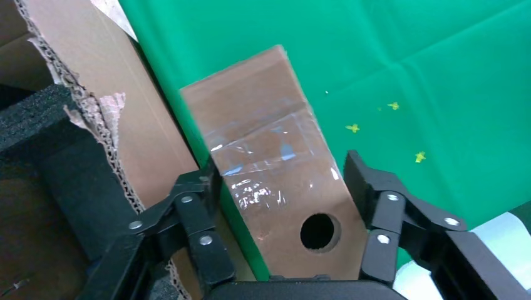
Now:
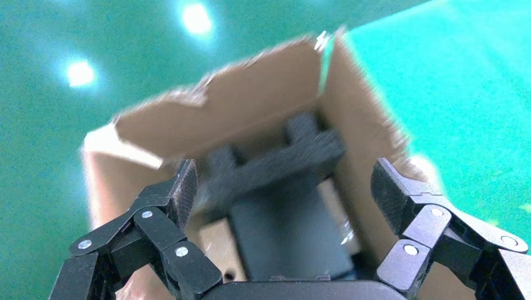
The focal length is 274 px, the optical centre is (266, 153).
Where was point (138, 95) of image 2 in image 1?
out of view
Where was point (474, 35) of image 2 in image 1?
out of view
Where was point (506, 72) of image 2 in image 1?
out of view
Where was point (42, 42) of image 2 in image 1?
out of view
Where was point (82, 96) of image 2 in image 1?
out of view
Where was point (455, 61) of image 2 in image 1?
out of view
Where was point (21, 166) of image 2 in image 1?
out of view
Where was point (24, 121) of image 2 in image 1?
out of view
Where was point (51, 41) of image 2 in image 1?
out of view
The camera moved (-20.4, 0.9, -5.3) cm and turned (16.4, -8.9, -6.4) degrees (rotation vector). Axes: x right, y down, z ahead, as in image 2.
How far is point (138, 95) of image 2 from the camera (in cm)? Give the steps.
Same point in image 1: out of view, so can't triangulate
Estimated depth ≈ 47.7 cm
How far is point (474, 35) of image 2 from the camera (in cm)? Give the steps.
Same point in image 1: out of view, so can't triangulate
Estimated depth ≈ 45.5 cm
